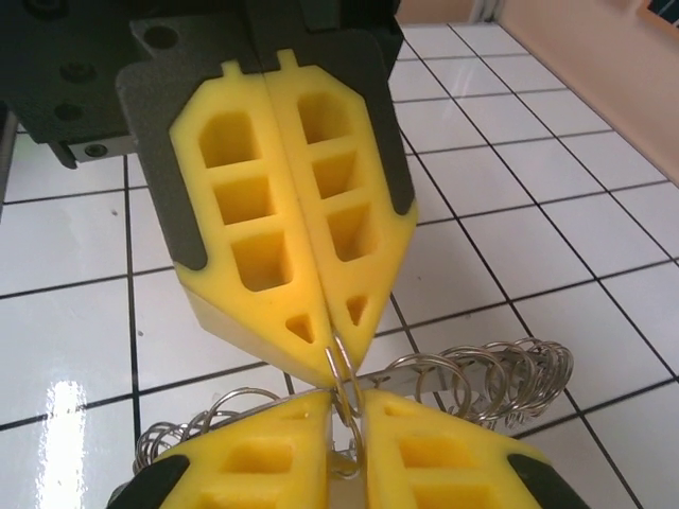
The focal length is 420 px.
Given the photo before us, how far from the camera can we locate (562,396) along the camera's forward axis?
0.314m

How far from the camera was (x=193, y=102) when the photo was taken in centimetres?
7.7

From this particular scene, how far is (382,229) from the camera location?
0.289 ft

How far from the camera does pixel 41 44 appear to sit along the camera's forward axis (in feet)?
0.268

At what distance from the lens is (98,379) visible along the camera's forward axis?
0.915 ft

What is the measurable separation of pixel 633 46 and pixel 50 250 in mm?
718

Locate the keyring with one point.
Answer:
[342, 375]

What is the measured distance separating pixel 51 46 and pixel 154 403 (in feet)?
0.803

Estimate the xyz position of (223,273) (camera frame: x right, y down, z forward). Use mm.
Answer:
(-21, 3, 77)

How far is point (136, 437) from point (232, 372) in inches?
2.75

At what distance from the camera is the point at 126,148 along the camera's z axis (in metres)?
0.119

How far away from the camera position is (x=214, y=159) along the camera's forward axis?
8.4cm

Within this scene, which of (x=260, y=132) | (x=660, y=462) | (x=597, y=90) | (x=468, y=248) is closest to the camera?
(x=260, y=132)

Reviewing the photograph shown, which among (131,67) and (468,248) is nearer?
(131,67)

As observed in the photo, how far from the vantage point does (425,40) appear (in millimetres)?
647

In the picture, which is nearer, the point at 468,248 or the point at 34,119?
the point at 34,119

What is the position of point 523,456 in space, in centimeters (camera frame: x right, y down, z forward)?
(2.8, 3.0, 6.2)

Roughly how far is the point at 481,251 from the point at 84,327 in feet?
1.099
